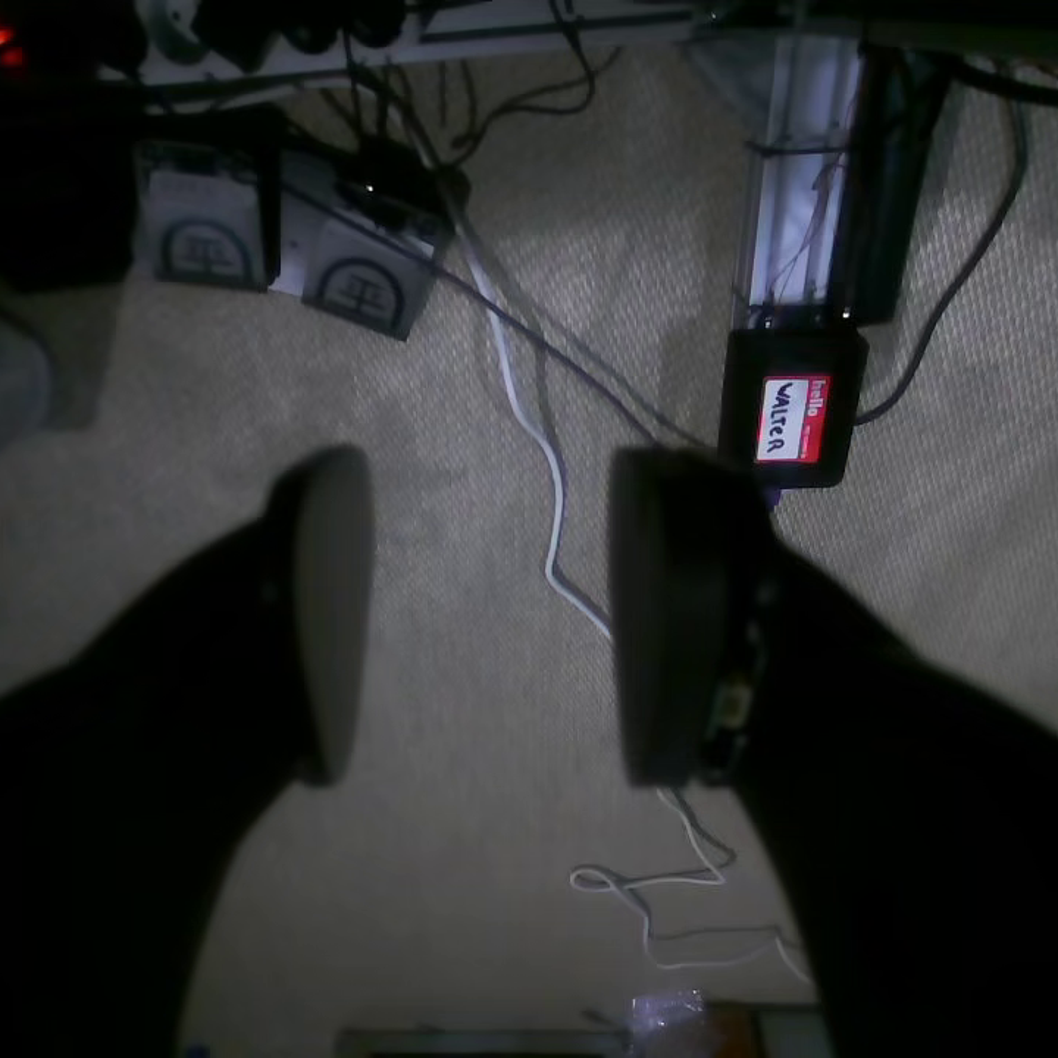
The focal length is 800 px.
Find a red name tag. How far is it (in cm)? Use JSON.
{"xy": [795, 413], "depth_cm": 60.6}
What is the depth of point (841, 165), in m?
0.540
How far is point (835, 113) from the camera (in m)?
0.522
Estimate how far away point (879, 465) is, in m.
0.745
